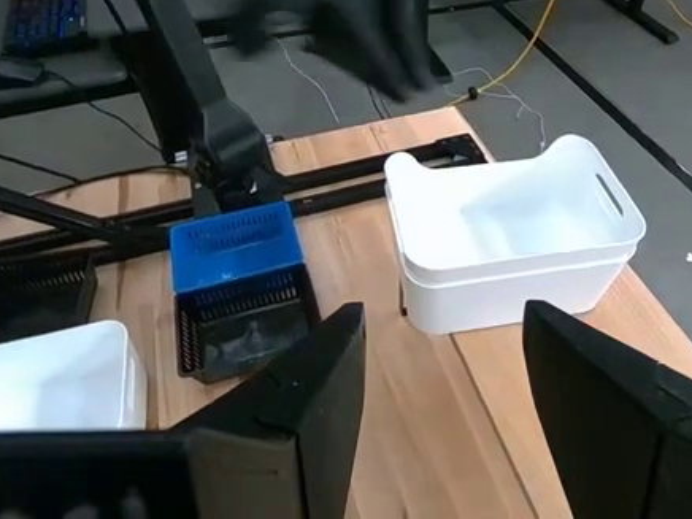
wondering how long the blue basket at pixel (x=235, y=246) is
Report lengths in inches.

Roughly 6.1 in.

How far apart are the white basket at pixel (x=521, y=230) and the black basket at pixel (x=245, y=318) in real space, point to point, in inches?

Roughly 13.9 in.

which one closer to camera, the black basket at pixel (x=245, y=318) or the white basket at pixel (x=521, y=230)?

The white basket.

